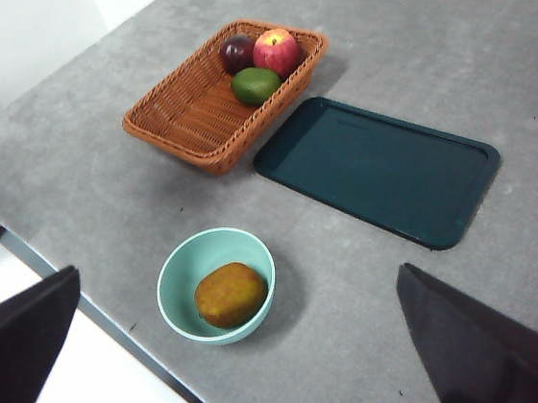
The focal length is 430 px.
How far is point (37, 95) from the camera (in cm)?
82.7
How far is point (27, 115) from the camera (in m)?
0.789
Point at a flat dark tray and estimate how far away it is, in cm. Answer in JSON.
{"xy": [378, 168], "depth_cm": 53.7}
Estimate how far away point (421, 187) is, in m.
0.505
